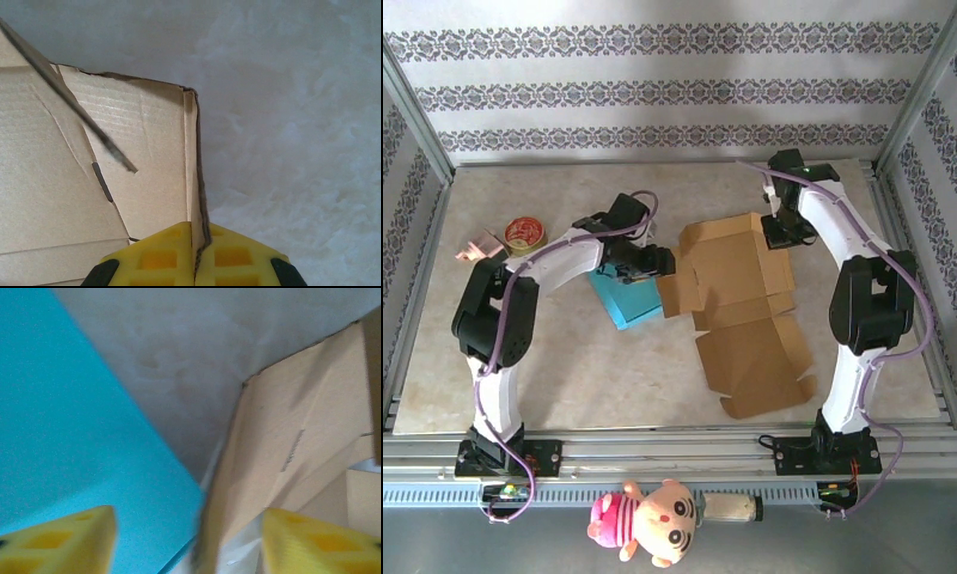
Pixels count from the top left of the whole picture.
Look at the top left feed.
Seen from the camera, the box wall @ <119, 161> lies at a depth of 18.0 centimeters.
The range from the camera to point <70, 29> is 16.0 centimeters.
The photo places point <379, 116> at a depth of 21.1 centimeters.
